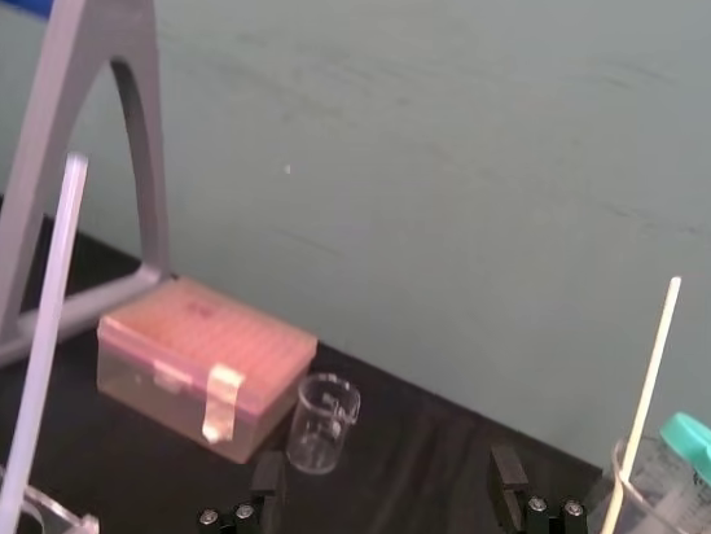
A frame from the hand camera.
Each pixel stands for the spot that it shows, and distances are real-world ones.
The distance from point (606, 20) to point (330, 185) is 37 centimeters.
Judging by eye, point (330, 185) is 70 centimeters from the camera.
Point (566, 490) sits 36 centimeters from the camera.
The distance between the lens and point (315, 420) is 30 centimeters.
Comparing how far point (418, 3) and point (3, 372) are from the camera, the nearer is point (3, 372).
